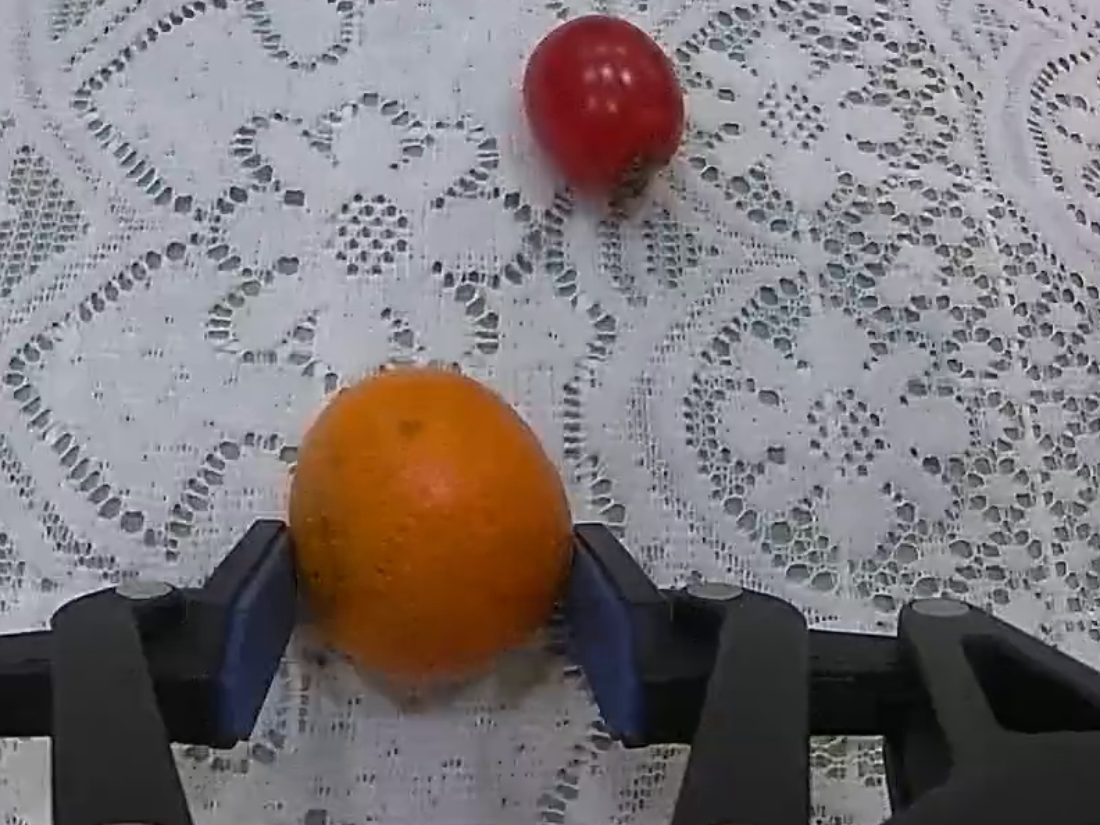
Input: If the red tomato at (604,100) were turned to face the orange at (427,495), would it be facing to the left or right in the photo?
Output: left
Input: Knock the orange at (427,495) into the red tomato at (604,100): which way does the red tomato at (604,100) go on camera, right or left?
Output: right
